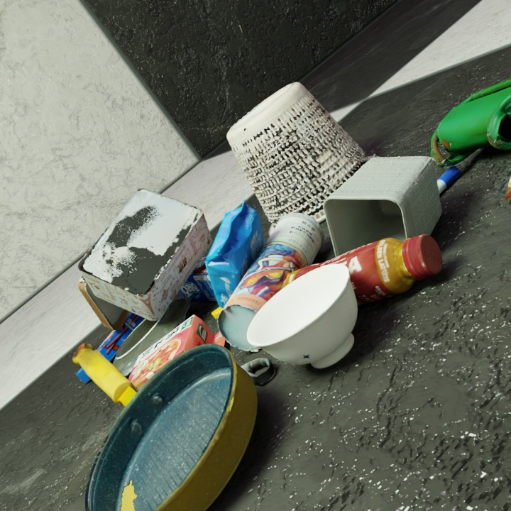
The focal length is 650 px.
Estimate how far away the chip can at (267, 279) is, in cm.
82.0
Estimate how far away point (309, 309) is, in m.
0.600
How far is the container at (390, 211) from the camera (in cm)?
71.6
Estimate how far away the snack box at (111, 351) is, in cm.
113.0
